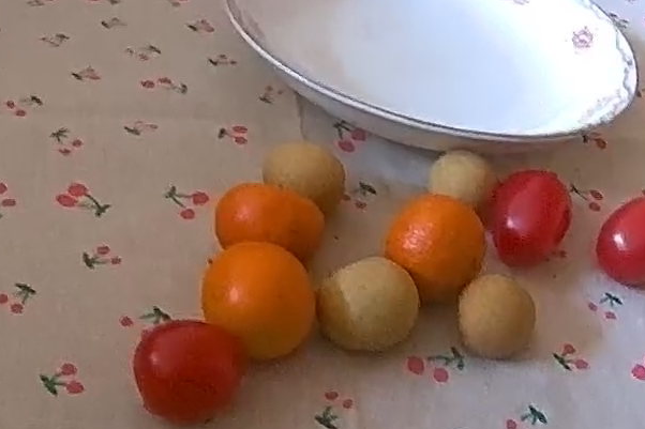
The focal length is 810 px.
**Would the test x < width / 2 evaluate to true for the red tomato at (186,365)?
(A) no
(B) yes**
B

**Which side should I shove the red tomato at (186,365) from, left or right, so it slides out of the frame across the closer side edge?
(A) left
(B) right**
B

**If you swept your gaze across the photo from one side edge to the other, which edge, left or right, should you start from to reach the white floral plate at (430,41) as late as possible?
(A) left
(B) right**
A

